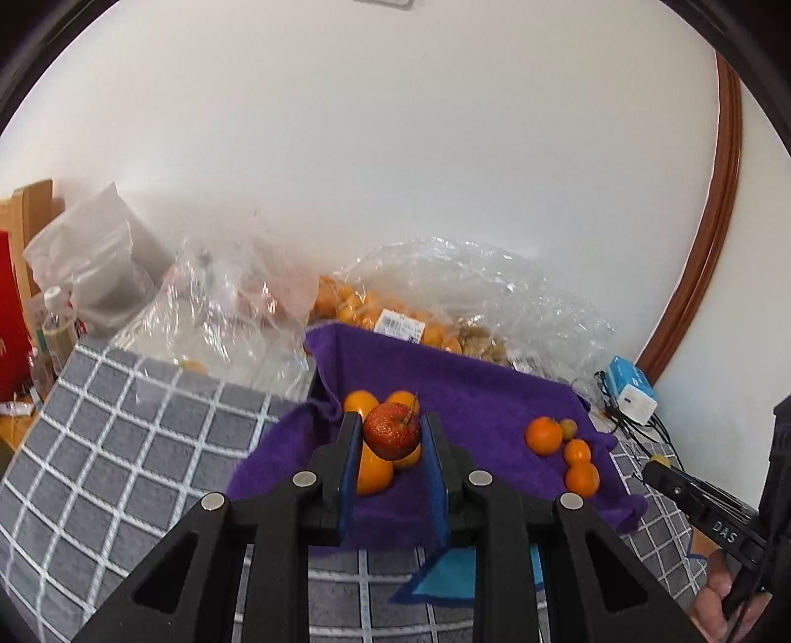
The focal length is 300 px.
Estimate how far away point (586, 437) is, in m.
0.30
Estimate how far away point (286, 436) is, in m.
0.18
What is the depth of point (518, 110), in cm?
32.3
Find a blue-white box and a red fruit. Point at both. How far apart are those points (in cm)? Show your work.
Blue-white box: pixel (627, 385), depth ~ 42.0 cm
Red fruit: pixel (391, 427), depth ~ 11.0 cm
Offset across the image ~ 42.6 cm
Depth offset = 42.0 - 11.0 = 31.0 cm
Total distance = sqrt(offset across the image**2 + depth offset**2) = sqrt(42.6**2 + 31.0**2) = 52.7 cm
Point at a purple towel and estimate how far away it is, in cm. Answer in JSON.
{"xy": [484, 405], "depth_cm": 33.2}
